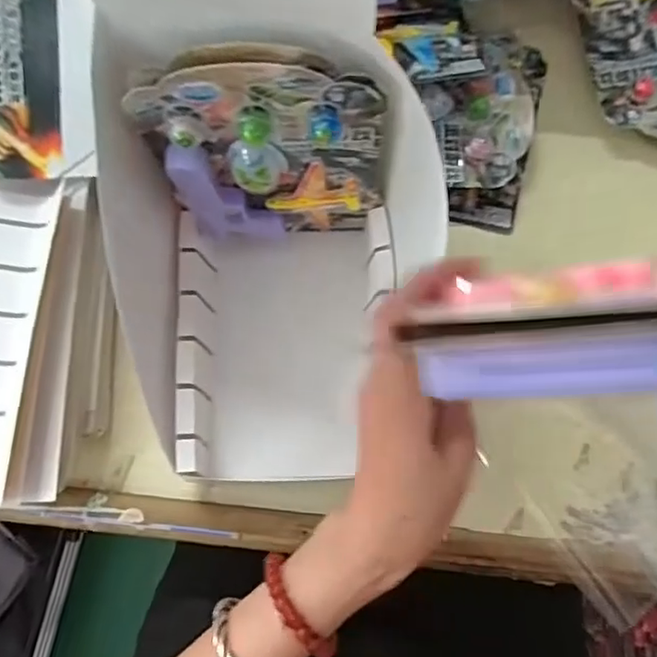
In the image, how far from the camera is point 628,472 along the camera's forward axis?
1.381 feet

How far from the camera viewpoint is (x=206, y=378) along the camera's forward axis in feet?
1.441

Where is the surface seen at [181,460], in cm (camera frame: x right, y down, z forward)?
(-9.8, 8.8, 38.1)

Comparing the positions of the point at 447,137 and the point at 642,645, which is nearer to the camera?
the point at 447,137

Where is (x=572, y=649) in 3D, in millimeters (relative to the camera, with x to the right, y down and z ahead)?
(283, 372, 659)

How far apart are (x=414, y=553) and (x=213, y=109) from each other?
0.258 m

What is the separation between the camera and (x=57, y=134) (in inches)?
17.20

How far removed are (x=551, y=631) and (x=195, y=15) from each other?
79.6 cm

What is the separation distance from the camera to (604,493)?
41.6 centimetres

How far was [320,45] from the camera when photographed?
300mm

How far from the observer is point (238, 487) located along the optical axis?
1.436ft

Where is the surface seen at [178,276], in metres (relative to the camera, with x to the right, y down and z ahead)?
(-0.111, -0.039, 0.429)

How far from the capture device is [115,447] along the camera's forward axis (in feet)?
1.457

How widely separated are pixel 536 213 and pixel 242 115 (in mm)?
295

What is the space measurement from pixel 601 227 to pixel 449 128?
0.161 metres

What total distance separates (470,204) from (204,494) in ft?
1.033

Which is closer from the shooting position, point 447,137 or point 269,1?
point 447,137

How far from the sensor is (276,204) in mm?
414

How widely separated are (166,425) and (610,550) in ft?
1.049

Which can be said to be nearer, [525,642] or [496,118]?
[496,118]

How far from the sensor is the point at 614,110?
0.483 meters

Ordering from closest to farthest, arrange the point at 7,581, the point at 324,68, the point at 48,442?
the point at 324,68 < the point at 48,442 < the point at 7,581

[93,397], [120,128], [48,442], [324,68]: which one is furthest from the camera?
[93,397]
